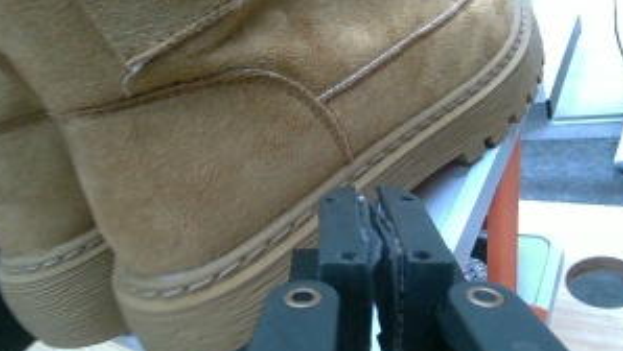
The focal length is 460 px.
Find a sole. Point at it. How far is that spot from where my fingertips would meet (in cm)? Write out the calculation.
Where the fingertips would meet: at (362, 224), depth ≈ 11.2 cm
Sole: at (191, 310), depth ≈ 13.8 cm
Ahead = object depth - fingertip depth = 13.8 - 11.2 = 2.6 cm
Right of the fingertips ≈ -5.0 cm
Down from the fingertips ≈ 2.8 cm
Total distance = √(ahead² + right² + down²) = √(2.6² + (-5.0)² + 2.8²) = 6.3 cm
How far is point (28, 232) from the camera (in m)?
0.17
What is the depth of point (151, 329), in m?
0.14
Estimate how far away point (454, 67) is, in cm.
17.5
